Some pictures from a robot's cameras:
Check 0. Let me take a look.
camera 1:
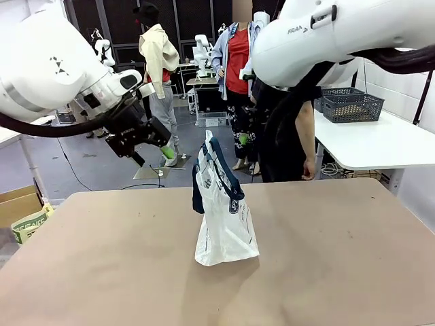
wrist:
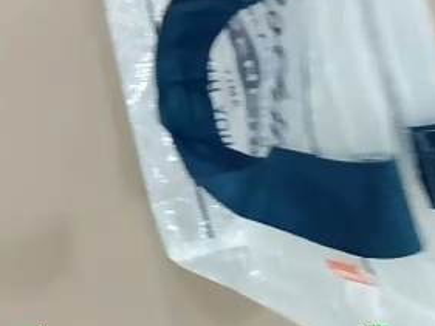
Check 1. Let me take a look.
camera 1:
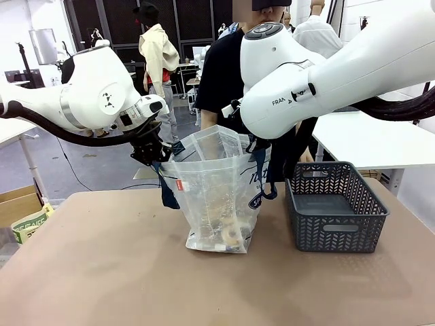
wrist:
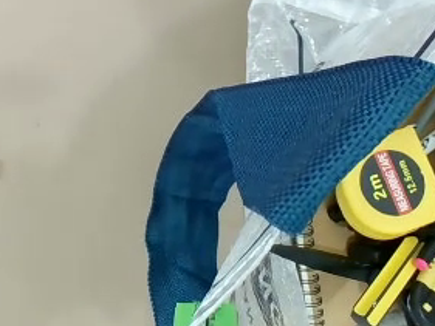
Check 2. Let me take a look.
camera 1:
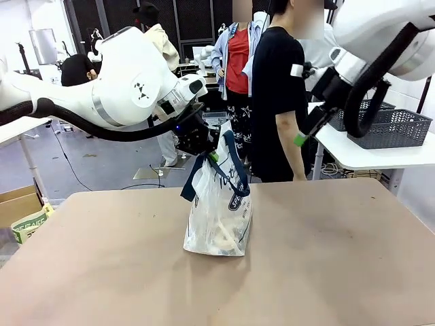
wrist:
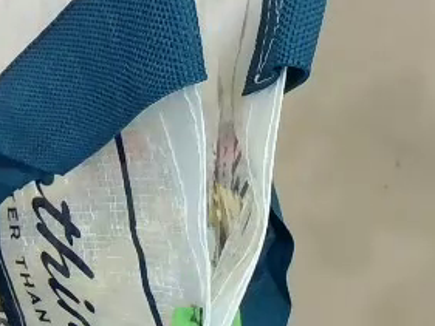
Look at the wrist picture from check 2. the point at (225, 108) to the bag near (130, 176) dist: 1 in.
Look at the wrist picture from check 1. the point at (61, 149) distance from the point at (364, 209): 8 in.
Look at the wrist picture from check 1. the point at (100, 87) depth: 14 in.
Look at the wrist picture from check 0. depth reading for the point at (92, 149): 17 in.
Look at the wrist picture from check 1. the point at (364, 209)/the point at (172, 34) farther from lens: The point at (172, 34).
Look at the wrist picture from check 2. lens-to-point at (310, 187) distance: 18 in.
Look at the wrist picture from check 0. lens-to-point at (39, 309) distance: 16 in.
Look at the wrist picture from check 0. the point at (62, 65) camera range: 16 in.
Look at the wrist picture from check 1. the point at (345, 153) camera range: 4 in.
